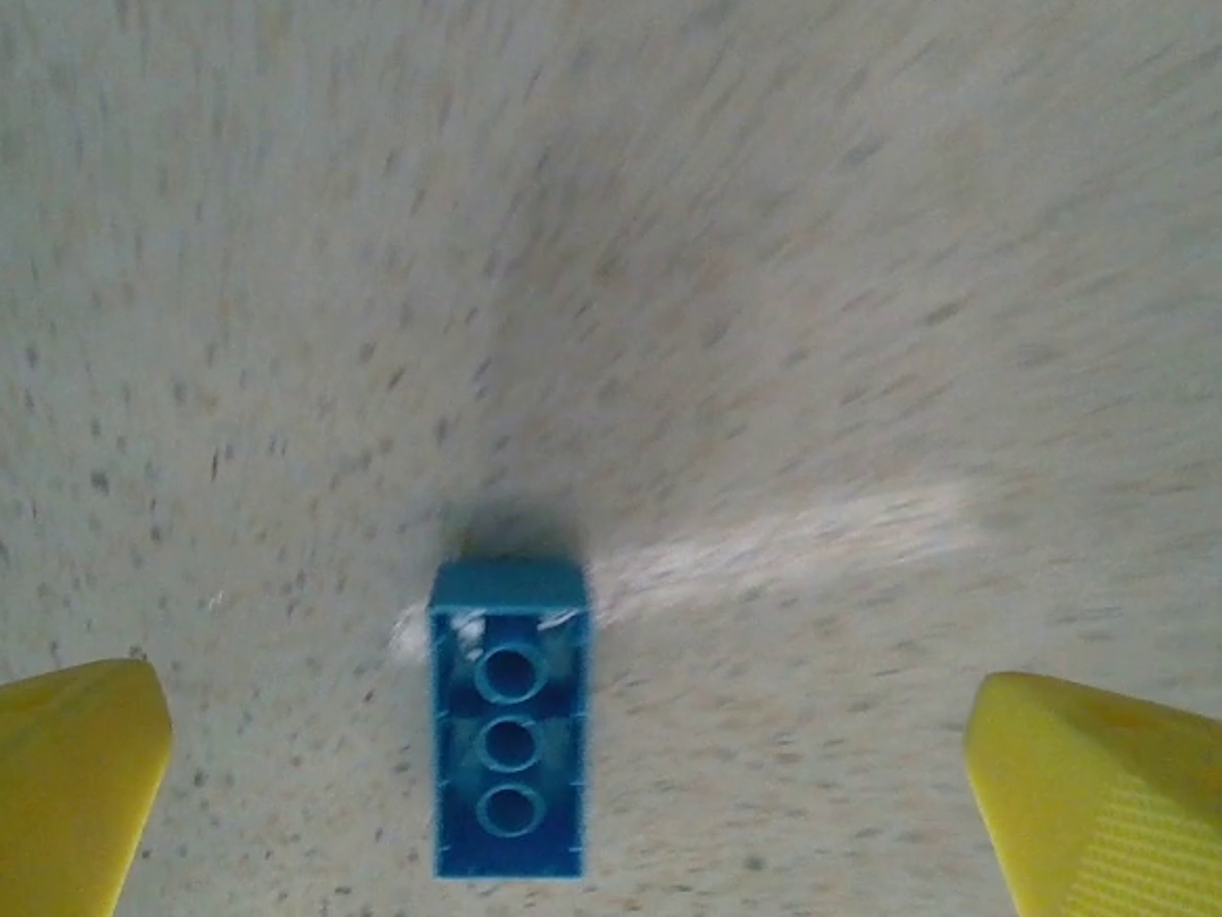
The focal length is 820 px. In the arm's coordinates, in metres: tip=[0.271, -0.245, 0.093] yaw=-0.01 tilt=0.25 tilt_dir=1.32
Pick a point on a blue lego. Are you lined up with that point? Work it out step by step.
Blue lego: pixel (507, 618)
Where the gripper would land: (543, 487)
Error right in the image ≈ -0.008 m
Error up in the image ≈ -0.020 m
Image right, in the arm's axes = (cos(yaw), sin(yaw)) = (cos(-0.01), sin(-0.01)) = (1.000, -0.010)
Image up, in the arm's axes = (-sin(yaw), cos(yaw)) = (0.010, 1.000)
Move = error right * image right + error up * image up = -0.008 * (1.000, -0.010) + (-0.020) * (0.010, 1.000) = (-0.008, -0.020) m
New position = tip + move = (0.271, -0.245) + (-0.008, -0.020) = (0.263, -0.265) m
Length of the move = sqrt((-0.008)^2 + (-0.020)^2) = 0.022 m
Lined up (within 0.02 m)? 0.022 >= 0.02, so no
